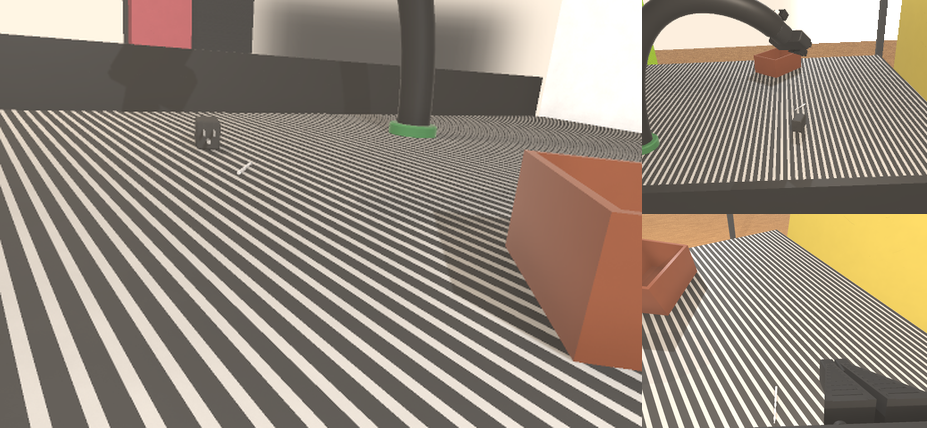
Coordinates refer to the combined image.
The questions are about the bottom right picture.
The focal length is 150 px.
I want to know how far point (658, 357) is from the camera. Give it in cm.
About 28.5 cm.
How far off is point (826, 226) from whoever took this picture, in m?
About 0.588 m.
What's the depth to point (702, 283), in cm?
About 41.9 cm.
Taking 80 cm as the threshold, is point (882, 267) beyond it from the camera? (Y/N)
N.
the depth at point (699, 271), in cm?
About 44.7 cm.
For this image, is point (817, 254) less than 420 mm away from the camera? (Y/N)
N.
